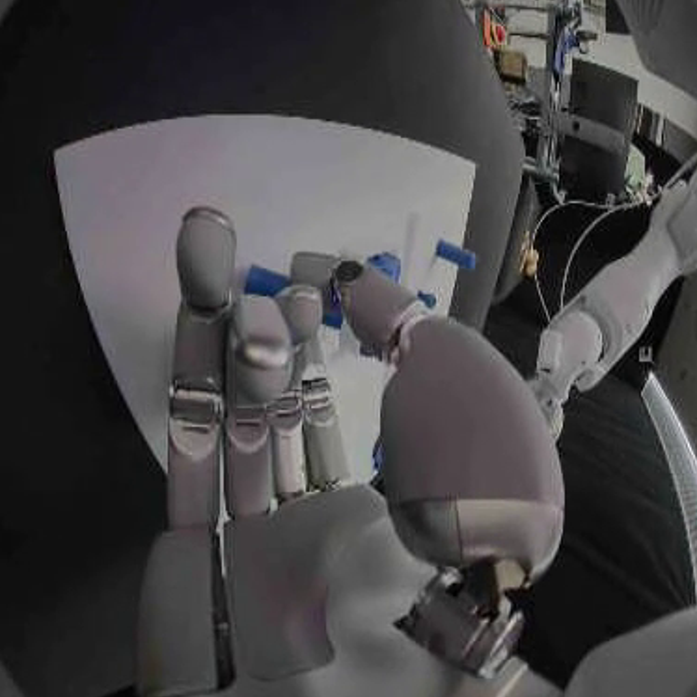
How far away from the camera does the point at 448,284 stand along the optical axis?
0.330 m

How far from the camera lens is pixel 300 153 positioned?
0.117m

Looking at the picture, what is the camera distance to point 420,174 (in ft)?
0.637

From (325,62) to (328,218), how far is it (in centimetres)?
7.6

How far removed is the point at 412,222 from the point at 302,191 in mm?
119

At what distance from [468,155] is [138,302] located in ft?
1.128

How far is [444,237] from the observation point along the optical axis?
0.871ft

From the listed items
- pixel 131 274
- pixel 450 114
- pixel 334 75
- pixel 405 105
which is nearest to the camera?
pixel 131 274

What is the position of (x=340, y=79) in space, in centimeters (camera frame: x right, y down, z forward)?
(-0.5, -12.5, 11.3)

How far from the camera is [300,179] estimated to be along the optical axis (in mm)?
123

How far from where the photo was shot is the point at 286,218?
0.415 feet

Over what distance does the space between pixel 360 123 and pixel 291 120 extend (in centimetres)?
5.2

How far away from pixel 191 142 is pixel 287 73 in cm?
5.6

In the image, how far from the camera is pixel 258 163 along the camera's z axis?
10.4 centimetres

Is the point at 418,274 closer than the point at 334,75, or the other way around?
the point at 334,75

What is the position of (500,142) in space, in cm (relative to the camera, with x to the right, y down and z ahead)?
(25.8, -27.9, 32.4)

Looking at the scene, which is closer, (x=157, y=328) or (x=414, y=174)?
(x=157, y=328)

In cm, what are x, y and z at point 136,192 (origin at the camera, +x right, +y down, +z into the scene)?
(-8.5, -4.9, 7.2)

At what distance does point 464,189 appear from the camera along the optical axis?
0.270 metres

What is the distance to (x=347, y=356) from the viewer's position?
0.689 ft

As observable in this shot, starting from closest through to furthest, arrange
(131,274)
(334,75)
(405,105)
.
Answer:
(131,274)
(334,75)
(405,105)

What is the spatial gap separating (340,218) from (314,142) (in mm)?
43

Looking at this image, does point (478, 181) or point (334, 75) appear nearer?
point (334, 75)
